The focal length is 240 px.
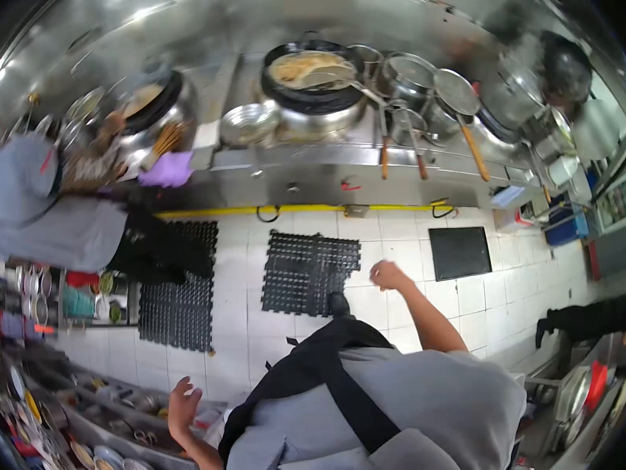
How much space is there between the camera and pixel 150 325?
3.968ft

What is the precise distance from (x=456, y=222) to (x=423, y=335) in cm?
145.6

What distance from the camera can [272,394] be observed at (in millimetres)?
296

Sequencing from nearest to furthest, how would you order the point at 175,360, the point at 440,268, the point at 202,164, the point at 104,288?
the point at 202,164
the point at 104,288
the point at 175,360
the point at 440,268

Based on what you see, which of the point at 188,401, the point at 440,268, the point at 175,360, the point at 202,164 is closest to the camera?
the point at 188,401

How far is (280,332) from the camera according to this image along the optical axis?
1319 mm

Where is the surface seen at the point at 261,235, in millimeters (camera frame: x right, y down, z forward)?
(-324, 4, 1492)

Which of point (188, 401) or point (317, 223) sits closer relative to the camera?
point (188, 401)

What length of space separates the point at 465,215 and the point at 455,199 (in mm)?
175

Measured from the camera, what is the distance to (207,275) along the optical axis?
1.369 meters

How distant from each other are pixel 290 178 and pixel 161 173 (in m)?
0.856

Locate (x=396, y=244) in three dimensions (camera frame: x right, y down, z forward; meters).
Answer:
(0.562, 0.064, 1.542)

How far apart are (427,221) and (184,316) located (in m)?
1.746

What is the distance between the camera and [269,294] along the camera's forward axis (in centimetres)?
138.4

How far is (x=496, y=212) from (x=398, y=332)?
1.399m

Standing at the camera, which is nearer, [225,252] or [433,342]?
[433,342]

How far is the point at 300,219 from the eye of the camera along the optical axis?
153.7 centimetres

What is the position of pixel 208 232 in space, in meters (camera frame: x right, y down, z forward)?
(-0.671, -0.014, 1.451)

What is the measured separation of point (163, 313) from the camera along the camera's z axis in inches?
49.40

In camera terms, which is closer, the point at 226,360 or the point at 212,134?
the point at 212,134

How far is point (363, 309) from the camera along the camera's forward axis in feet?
4.613

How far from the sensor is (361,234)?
155.8 cm

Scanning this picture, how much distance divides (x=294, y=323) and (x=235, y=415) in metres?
1.125
